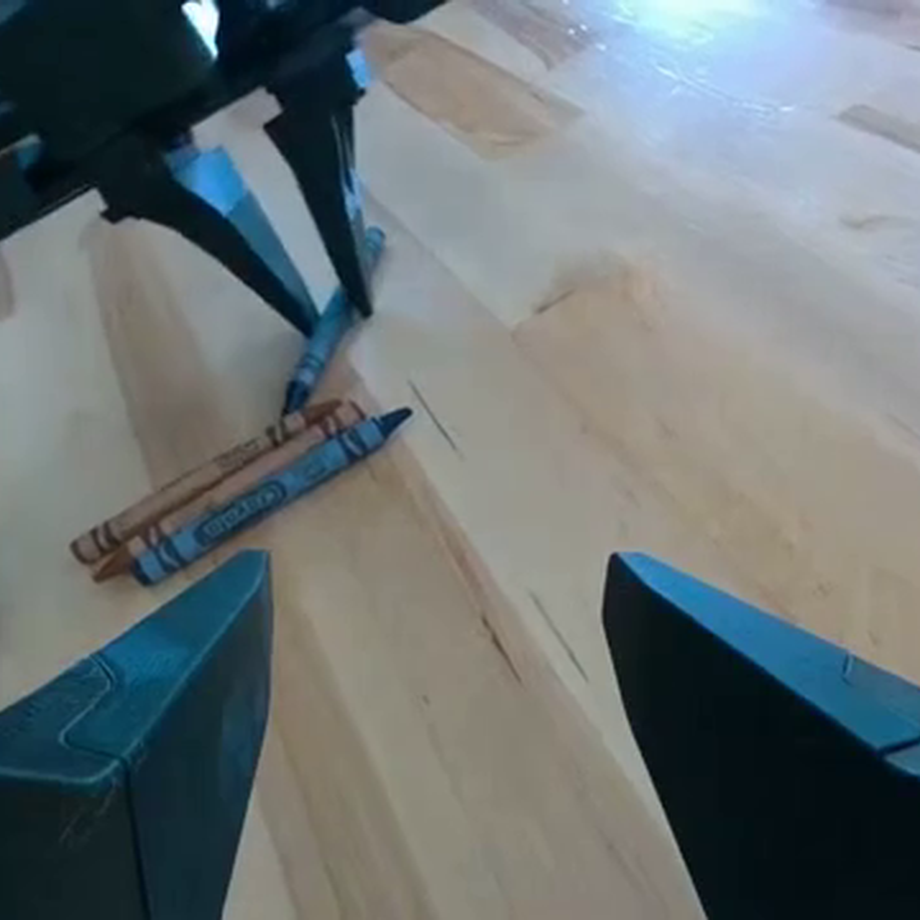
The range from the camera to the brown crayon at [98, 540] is 25.5cm.
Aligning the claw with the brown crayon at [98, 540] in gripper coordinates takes 9.8cm to the left and 5.7cm down.
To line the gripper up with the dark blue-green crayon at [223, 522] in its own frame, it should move 5.7cm to the left and 4.7cm down.
